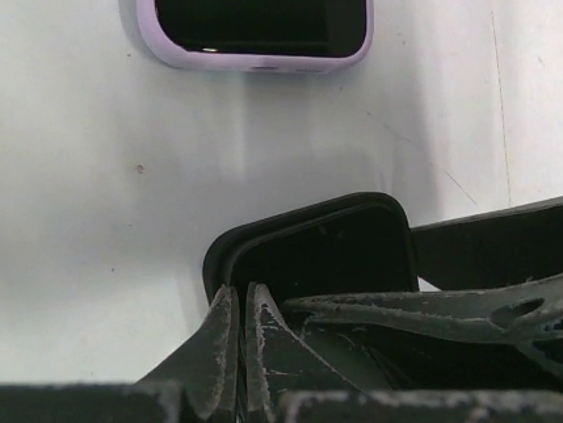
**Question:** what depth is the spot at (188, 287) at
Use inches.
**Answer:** 6.1 inches

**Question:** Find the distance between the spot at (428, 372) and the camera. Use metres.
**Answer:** 0.111 metres

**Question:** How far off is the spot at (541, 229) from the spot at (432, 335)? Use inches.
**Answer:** 2.9 inches

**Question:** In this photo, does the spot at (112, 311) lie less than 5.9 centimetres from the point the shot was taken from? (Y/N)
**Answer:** N

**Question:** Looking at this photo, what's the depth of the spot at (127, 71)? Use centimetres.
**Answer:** 14.4 centimetres

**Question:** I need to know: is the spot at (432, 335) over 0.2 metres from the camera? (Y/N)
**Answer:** N

